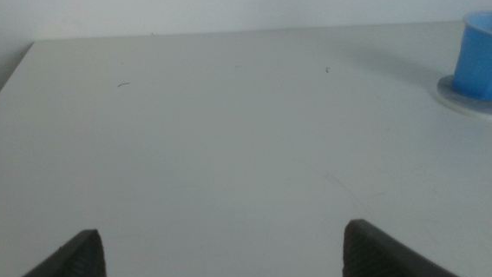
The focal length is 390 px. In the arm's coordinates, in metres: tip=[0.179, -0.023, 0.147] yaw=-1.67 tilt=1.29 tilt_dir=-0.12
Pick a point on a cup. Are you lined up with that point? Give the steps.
Cup: pixel (477, 56)
Where the gripper would land, going straight down: below the picture
Offset right in the picture ≈ 0.273 m
Offset up in the picture ≈ 0.307 m
Picture right, in the arm's axes = (cos(yaw), sin(yaw)) = (cos(-1.67), sin(-1.67)) = (-0.099, -0.995)
Picture up, in the arm's axes = (-sin(yaw), cos(yaw)) = (0.995, -0.099)
Move = offset right × picture right + offset up × picture up = 0.273 × (-0.099, -0.995) + 0.307 × (0.995, -0.099) = (0.278, -0.302) m
Target = tip + move = (0.179, -0.023) + (0.278, -0.302) = (0.457, -0.325) m
Distance to move = √(0.278² + (-0.302)²) = 0.410 m
Lined up (within 0.02 m)? 0.410 ≥ 0.02, so no
